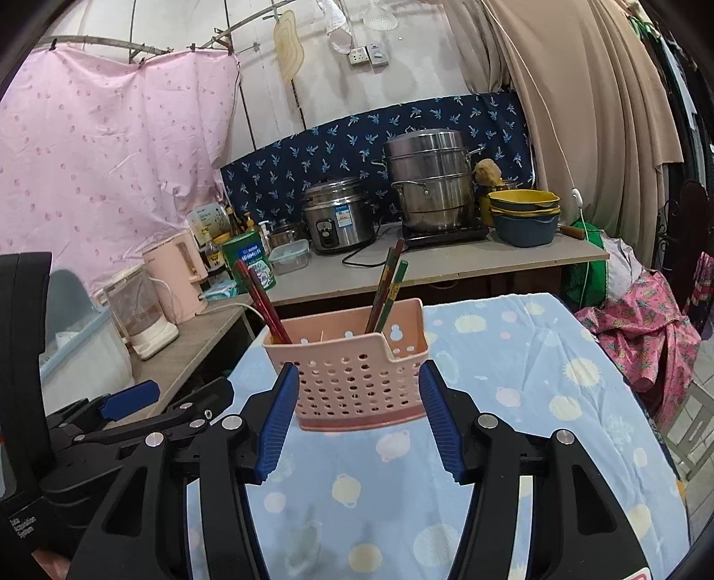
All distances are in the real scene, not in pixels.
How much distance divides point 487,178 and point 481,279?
38.3 centimetres

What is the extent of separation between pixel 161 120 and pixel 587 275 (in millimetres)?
1708

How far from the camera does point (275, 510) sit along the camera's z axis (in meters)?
0.24

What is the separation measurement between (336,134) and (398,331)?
102.5 cm

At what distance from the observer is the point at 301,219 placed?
1293 millimetres

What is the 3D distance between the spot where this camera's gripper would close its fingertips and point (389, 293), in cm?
14.1

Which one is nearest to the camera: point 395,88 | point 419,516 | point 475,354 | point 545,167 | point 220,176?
point 419,516

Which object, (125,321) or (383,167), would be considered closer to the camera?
(125,321)

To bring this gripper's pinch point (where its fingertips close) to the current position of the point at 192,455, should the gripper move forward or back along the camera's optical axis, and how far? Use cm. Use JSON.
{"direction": "back", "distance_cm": 6.4}

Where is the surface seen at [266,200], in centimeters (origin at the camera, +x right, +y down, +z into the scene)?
(-45.3, -48.2, 123.8)

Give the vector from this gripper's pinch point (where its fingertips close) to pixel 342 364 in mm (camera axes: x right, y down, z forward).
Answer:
(-18, 33, 164)

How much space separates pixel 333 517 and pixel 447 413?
0.827 feet

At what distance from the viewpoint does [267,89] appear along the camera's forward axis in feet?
3.39

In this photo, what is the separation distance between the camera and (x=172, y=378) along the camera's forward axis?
44.8 centimetres

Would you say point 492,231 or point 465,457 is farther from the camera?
point 492,231

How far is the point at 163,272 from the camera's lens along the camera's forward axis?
0.63 meters

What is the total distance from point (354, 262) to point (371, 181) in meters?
0.46

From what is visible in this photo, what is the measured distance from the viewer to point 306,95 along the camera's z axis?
104.3 centimetres

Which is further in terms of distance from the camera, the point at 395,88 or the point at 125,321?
the point at 395,88

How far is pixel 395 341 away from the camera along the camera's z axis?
0.35 meters

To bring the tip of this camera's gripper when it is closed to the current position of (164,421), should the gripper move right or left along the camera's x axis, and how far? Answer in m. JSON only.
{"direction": "left", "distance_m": 0.083}

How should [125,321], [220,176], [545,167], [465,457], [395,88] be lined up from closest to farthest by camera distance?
1. [465,457]
2. [125,321]
3. [545,167]
4. [395,88]
5. [220,176]

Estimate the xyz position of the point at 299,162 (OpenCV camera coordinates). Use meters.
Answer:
(-0.269, -0.617, 1.117)

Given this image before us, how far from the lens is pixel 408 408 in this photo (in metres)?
0.33

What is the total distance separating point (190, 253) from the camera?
0.67 meters

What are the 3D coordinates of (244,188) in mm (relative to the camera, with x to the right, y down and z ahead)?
(-568, -554, 1208)

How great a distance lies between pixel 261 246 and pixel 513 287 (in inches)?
30.99
